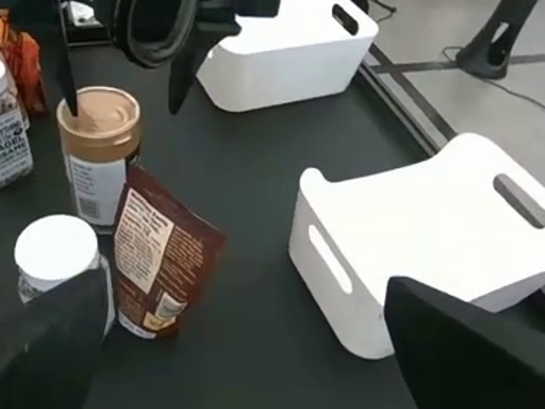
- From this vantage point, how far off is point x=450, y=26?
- Looks like 278.6 cm.
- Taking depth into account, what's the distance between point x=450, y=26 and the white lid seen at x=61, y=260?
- My estimate is 294.9 cm.
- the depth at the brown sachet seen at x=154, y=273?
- It's about 29.7 cm away.
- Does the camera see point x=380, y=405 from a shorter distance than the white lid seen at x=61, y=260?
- nope
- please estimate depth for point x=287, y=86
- Looks like 53.5 cm.
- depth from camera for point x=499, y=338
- Roughly 7.7 cm.
